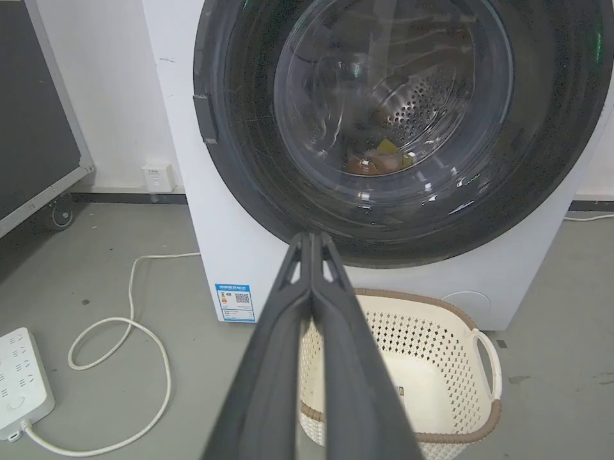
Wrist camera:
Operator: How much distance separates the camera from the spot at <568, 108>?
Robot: Approximately 35.6 centimeters.
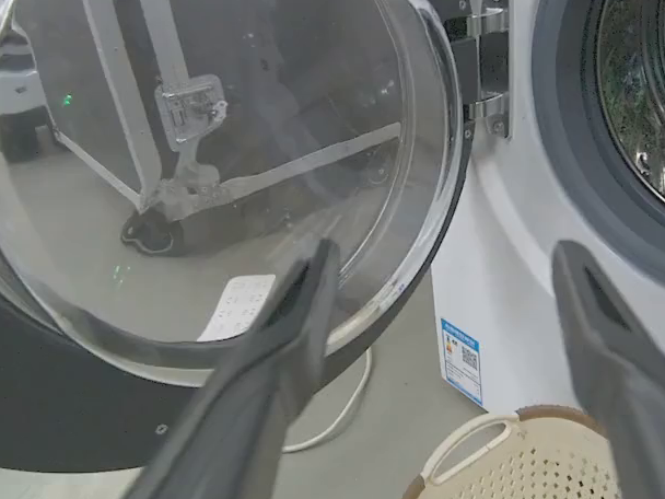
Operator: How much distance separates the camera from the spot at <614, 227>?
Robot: Approximately 43.1 centimeters.
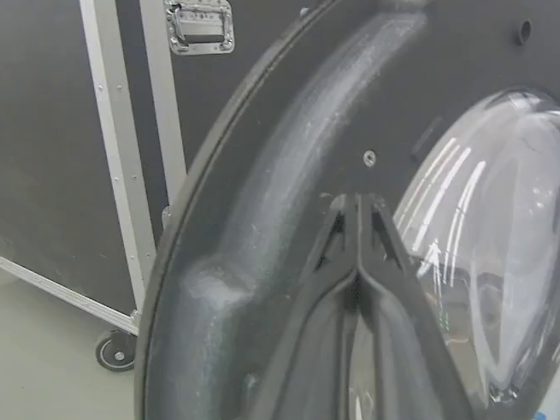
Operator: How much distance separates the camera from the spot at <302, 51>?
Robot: Approximately 19.0 centimeters.
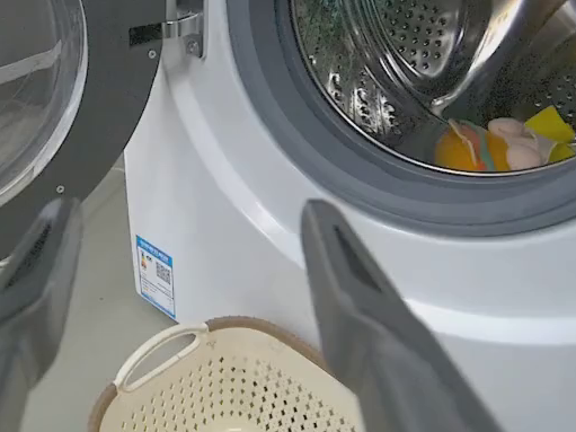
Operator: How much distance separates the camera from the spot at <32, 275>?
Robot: Approximately 8.4 centimeters.
